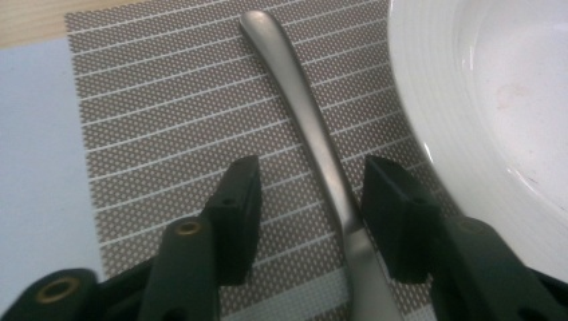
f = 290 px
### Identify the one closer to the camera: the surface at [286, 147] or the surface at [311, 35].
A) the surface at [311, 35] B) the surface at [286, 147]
B

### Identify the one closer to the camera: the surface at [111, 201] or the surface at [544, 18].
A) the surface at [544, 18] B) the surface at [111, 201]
B

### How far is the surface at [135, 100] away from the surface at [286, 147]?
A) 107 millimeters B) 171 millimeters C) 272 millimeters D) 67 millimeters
D

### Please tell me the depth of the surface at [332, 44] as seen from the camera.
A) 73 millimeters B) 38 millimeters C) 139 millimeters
C

